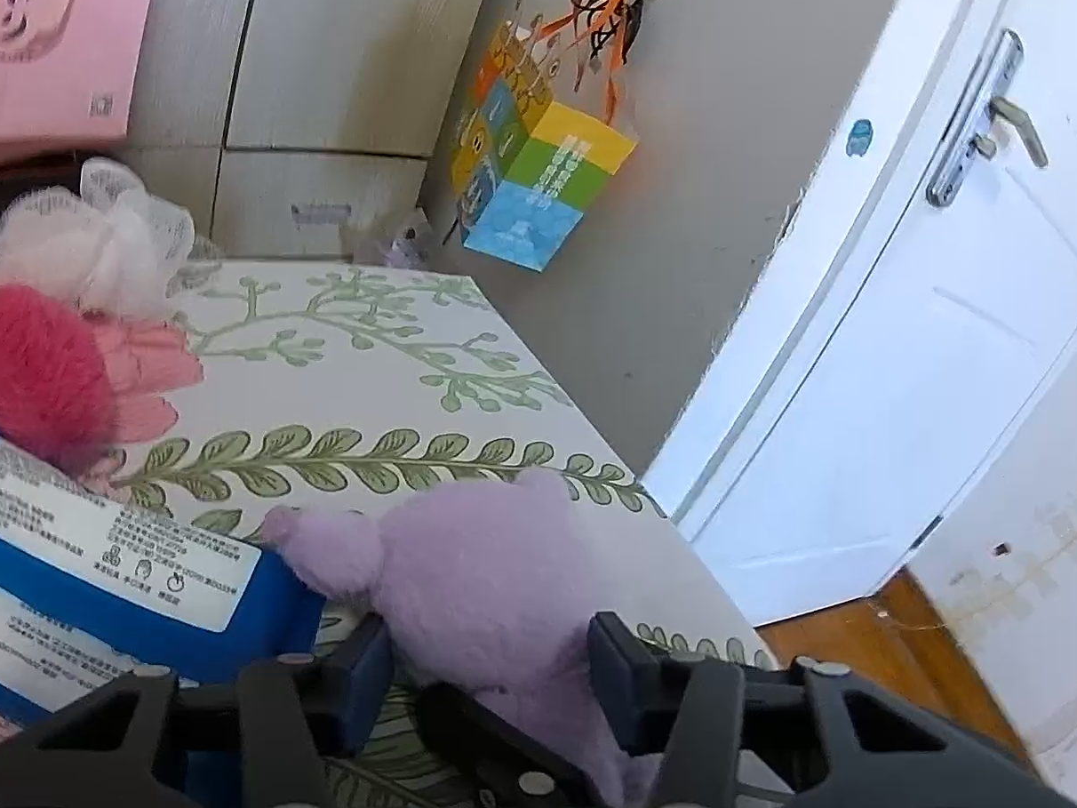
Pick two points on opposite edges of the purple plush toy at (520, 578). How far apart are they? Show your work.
Actual span ≈ 5.3 cm
Opposite edges: (437, 680), (571, 518)
Span in the image = √((571 - 437)² + (680 - 518)²) = 210 px
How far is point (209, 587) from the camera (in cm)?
14.9
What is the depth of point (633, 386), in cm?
67.7
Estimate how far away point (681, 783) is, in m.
0.066
